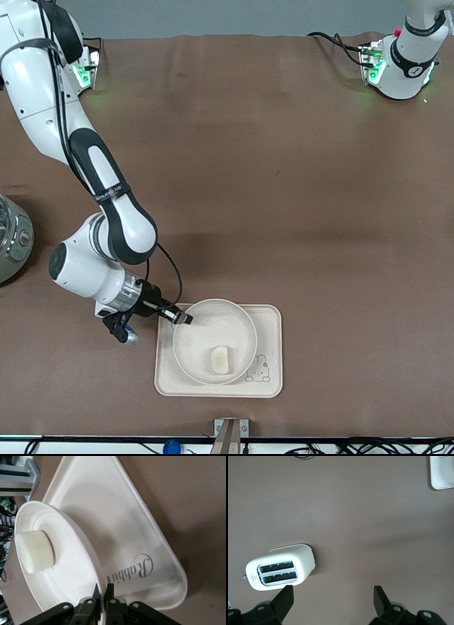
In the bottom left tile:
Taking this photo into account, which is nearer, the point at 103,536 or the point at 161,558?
the point at 161,558

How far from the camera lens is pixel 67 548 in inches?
7.97

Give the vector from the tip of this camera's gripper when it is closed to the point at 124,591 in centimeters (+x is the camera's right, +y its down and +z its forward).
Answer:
(2.6, 1.2, 2.9)

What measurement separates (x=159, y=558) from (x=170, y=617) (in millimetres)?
75

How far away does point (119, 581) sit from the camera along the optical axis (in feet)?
0.641

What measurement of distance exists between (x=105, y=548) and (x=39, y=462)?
8.36 inches

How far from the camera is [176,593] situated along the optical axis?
0.474 feet

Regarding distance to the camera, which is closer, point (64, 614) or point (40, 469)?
point (64, 614)

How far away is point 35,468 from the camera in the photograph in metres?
0.260

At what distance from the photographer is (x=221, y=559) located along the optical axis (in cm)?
11.5

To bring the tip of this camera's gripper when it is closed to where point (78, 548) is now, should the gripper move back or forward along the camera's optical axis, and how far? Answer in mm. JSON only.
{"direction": "forward", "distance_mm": 23}

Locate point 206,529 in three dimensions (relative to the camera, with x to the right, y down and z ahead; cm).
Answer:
(8.0, -0.9, 11.6)

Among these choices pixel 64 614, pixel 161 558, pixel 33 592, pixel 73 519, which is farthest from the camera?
pixel 33 592

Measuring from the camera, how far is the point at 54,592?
0.246m

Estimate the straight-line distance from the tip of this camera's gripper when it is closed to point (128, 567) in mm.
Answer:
41

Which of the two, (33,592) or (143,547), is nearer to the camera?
(143,547)

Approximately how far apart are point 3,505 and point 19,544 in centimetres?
33.1

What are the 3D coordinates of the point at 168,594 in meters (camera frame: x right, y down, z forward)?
(0.061, 0.060, 0.151)

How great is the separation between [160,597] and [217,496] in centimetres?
11.6

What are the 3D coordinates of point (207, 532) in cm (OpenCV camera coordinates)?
(8.0, -0.7, 11.6)

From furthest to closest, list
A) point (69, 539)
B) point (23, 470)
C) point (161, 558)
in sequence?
1. point (23, 470)
2. point (69, 539)
3. point (161, 558)

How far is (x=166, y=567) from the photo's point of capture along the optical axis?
0.147 metres

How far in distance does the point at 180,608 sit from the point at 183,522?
0.096m

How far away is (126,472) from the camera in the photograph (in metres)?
0.148

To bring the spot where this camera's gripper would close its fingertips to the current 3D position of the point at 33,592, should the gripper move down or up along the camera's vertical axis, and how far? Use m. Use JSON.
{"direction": "down", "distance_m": 0.034}

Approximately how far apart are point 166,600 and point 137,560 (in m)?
0.055

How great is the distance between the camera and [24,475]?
26.9cm
